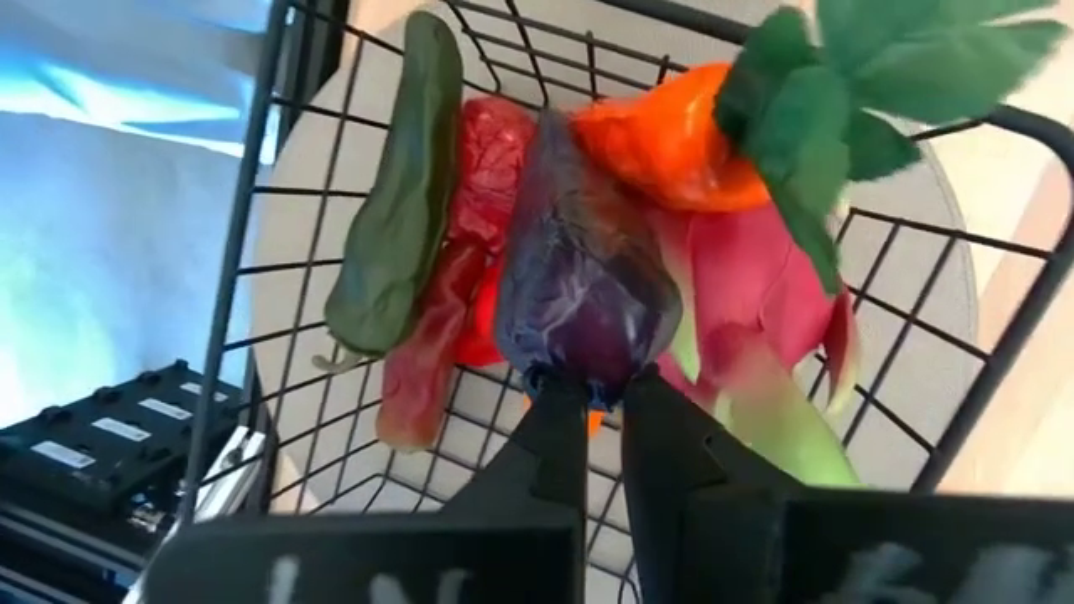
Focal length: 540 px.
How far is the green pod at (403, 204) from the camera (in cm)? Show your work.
True size ≈ 12.3 cm
Edges: (360, 355), (452, 34)
Size in the image = √((452 − 360)² + (355 − 34)²) = 334 px
Distance from the camera = focal length × true size ÷ size in the image = 540 × 12.3 ÷ 334 = 19.9 cm
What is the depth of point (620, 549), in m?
0.30
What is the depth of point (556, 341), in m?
0.10
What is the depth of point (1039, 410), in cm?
24.8
